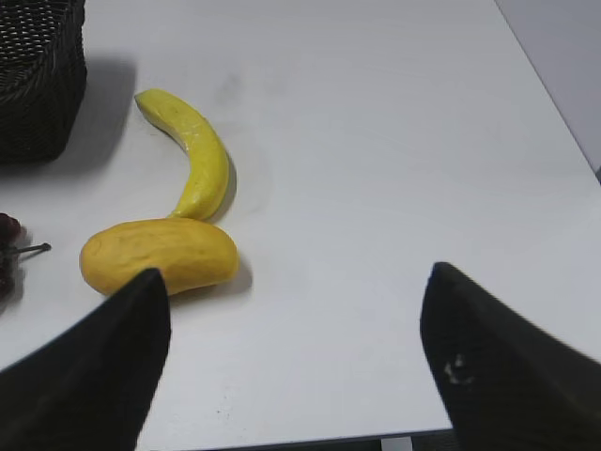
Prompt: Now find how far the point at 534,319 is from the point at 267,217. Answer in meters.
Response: 0.234 meters

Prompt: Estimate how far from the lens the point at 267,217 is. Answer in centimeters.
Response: 43.1 centimeters

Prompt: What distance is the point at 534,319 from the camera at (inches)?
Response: 13.3 inches

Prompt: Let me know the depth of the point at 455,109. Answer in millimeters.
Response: 492 millimeters

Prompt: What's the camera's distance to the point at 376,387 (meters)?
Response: 0.318 meters

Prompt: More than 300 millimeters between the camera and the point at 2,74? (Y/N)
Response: Y

